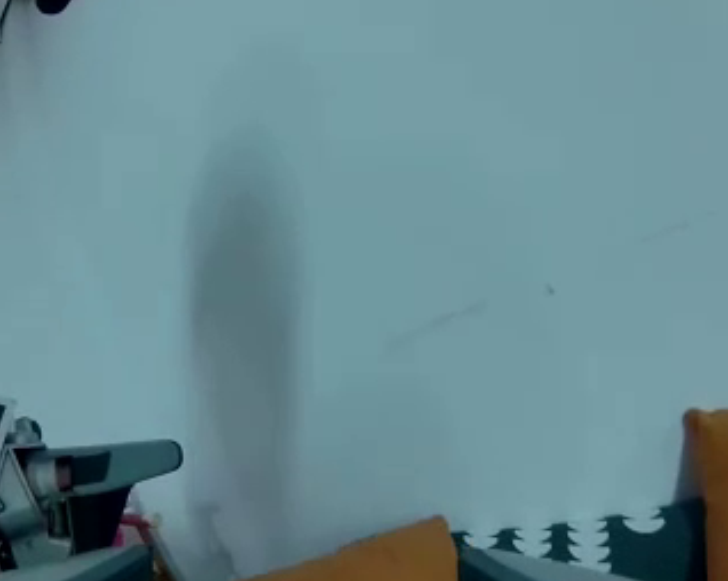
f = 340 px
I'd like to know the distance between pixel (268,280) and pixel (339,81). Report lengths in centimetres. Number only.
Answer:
28.0
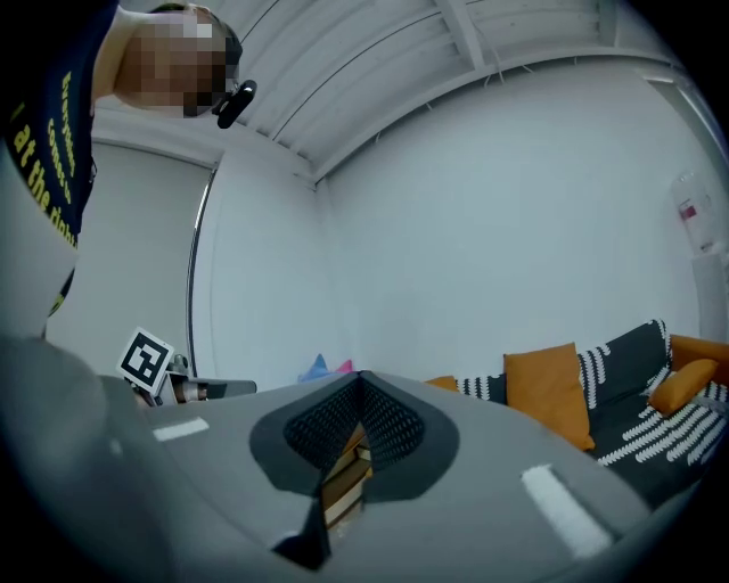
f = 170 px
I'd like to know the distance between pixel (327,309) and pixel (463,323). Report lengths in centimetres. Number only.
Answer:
98.7
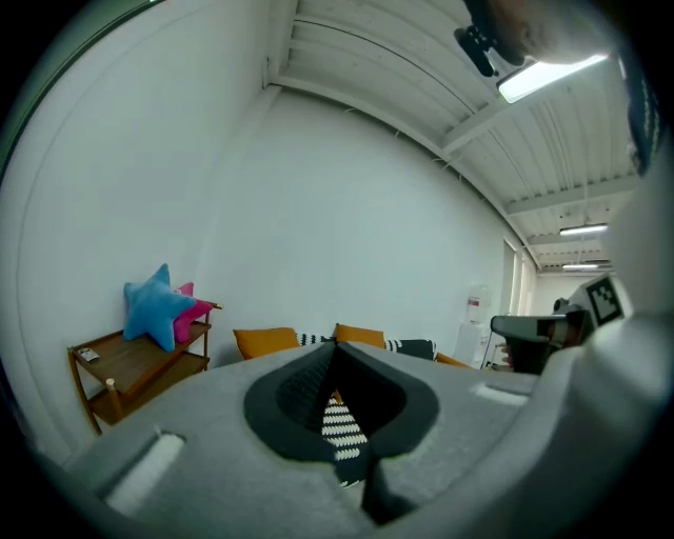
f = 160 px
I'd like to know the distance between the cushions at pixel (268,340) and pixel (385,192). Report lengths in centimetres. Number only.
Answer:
144.5
